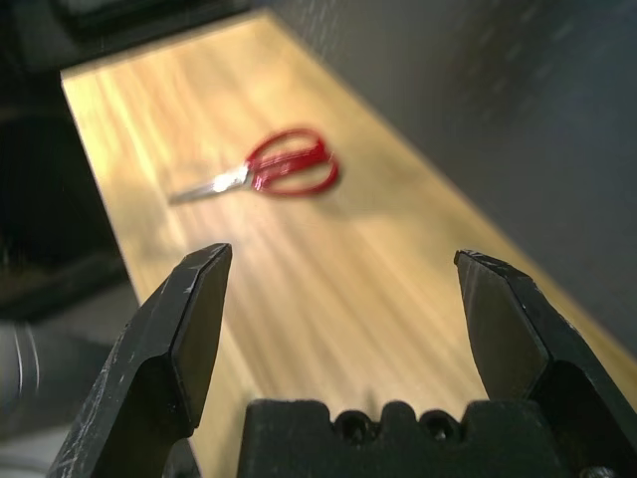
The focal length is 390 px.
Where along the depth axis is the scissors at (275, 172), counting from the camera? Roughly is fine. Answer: about 38 cm
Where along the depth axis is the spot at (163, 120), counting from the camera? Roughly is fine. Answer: about 43 cm
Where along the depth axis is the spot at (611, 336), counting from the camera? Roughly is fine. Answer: about 27 cm
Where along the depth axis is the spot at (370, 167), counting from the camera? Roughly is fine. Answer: about 38 cm
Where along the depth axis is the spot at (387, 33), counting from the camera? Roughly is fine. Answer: about 35 cm
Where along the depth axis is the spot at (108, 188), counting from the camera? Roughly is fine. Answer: about 37 cm
